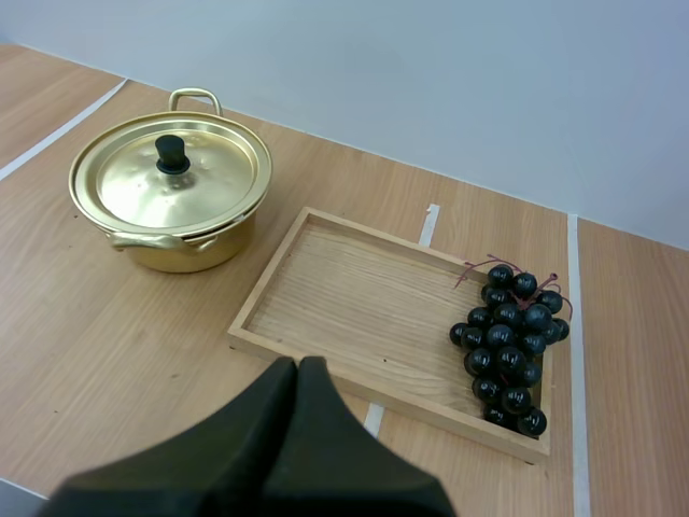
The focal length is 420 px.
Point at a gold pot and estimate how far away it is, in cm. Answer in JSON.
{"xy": [173, 182], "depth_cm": 35.9}
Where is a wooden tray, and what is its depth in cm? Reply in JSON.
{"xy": [348, 293], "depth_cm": 39.2}
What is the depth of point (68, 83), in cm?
55.7
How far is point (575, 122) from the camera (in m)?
0.43
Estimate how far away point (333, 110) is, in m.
0.51
